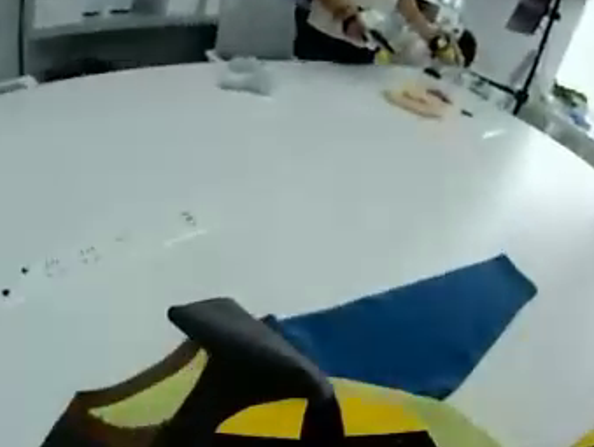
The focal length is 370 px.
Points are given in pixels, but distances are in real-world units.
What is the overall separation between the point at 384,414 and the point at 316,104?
819 millimetres

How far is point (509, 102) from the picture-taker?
1711 millimetres

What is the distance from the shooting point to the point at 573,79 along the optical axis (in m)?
3.830

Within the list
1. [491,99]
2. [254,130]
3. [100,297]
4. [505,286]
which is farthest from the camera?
[491,99]

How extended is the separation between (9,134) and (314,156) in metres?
0.541

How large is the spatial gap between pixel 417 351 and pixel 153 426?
0.253 metres

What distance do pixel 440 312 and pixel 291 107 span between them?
56.1 cm

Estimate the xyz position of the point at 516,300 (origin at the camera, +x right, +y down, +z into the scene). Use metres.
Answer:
(0.296, 0.104, 0.434)

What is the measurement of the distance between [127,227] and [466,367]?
0.397m

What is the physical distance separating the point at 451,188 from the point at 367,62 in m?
0.963

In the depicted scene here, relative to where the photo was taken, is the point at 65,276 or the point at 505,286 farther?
the point at 505,286

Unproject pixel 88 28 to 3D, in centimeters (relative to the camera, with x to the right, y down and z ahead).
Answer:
(-104.4, -96.3, 145.2)

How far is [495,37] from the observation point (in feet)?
13.869

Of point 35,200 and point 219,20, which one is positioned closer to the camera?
point 35,200

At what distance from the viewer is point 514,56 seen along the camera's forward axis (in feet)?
13.661

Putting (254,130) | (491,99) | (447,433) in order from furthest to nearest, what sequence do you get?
(491,99), (254,130), (447,433)

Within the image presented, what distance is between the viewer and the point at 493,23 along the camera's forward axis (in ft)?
13.738

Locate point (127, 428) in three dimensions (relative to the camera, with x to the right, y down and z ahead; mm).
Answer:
(-124, 147, 219)

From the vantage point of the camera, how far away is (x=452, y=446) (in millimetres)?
256

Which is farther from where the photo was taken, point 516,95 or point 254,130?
point 516,95

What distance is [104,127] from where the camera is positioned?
1.824 ft

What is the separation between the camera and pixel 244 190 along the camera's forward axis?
1.625ft

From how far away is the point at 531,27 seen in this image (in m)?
1.361
